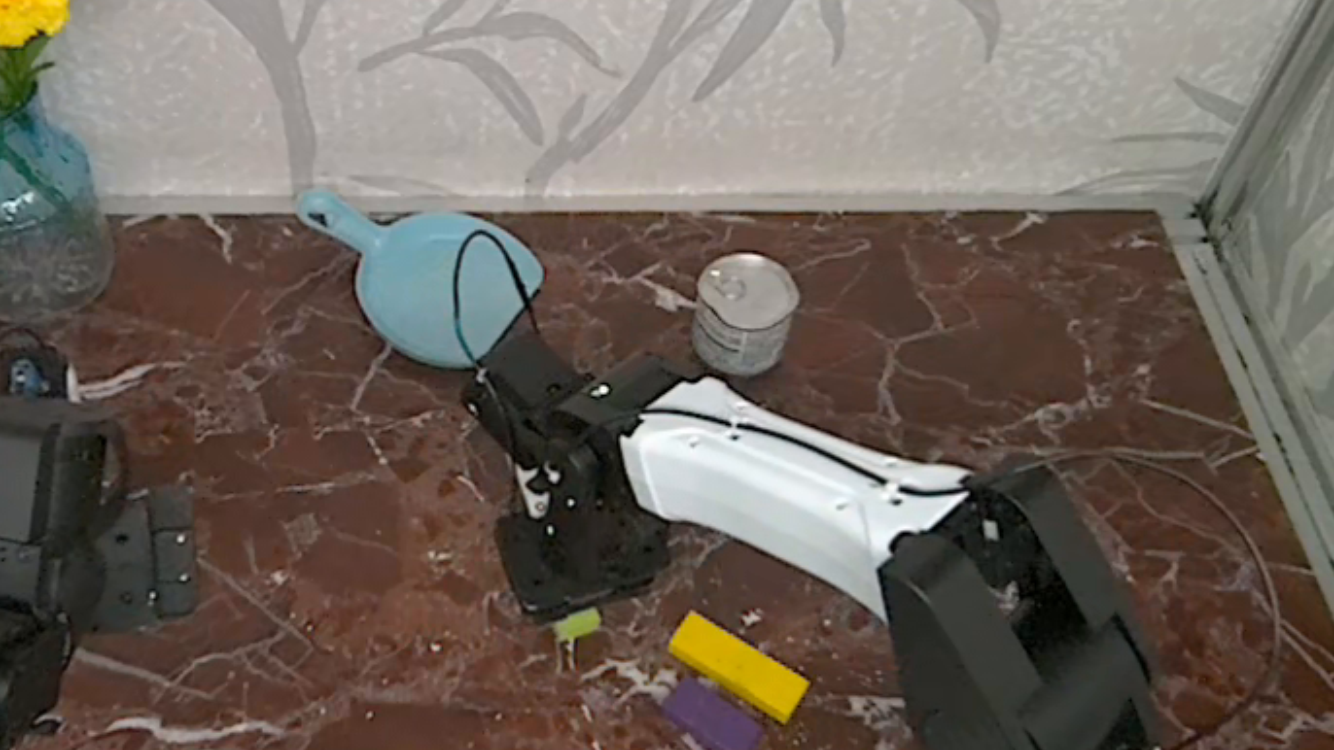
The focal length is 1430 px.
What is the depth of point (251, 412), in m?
1.10
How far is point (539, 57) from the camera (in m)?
1.16
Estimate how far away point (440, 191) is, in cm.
125.5
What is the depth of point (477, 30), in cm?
114.3
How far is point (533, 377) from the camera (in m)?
0.83
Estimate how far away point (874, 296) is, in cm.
118.3
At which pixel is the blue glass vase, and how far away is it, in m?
(22, 212), 1.073 m
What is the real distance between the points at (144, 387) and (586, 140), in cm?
42.5
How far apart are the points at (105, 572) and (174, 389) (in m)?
0.41
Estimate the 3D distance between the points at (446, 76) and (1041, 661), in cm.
72.5
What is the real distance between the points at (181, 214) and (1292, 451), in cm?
91.6
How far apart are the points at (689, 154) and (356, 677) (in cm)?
54.7
